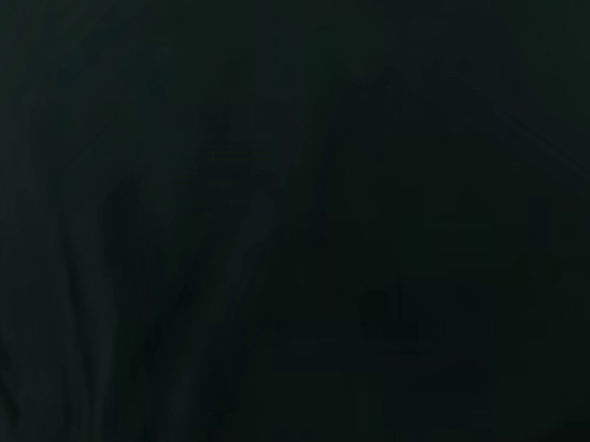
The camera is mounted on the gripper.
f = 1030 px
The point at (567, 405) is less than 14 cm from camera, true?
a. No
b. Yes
a
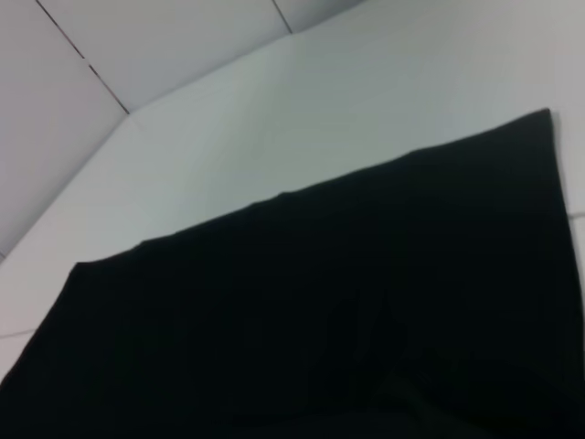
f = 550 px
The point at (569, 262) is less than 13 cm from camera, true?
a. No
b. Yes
a
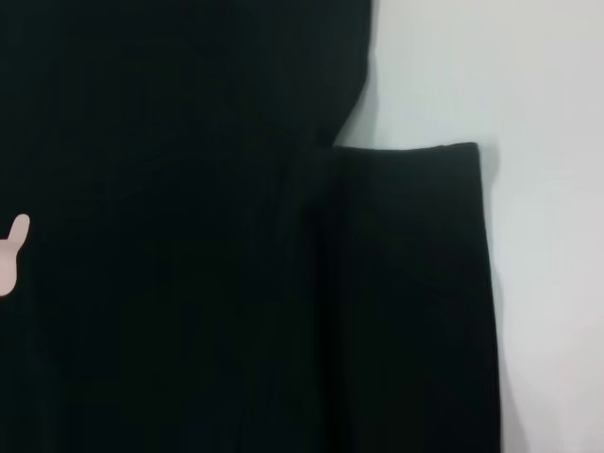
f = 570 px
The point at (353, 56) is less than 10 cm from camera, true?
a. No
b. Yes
a
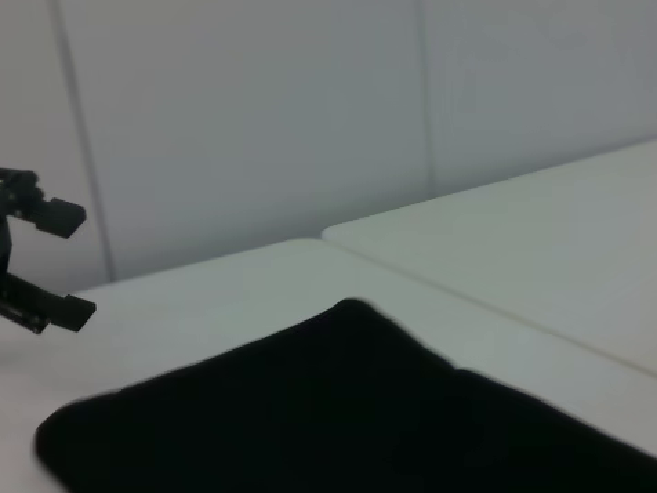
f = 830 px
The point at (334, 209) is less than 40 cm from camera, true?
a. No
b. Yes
a
